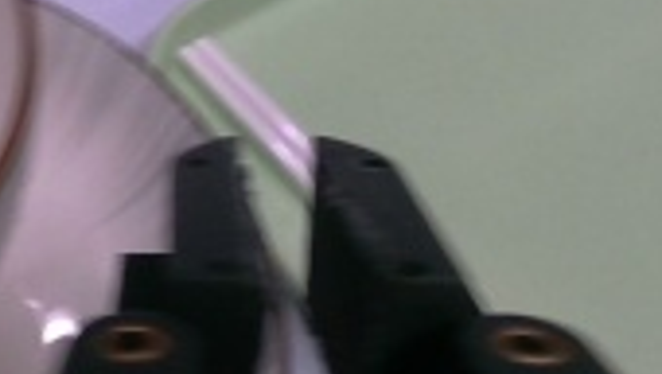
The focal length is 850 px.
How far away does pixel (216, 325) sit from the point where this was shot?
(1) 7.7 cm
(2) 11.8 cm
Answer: 1
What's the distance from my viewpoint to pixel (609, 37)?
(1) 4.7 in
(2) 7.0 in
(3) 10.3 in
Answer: 3
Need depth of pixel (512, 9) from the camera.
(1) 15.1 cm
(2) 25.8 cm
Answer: 2
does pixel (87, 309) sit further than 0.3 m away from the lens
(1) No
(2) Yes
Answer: 1
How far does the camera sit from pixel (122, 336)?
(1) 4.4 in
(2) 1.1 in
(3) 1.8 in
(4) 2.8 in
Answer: 4
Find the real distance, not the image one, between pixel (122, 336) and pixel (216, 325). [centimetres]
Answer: 0.9 cm
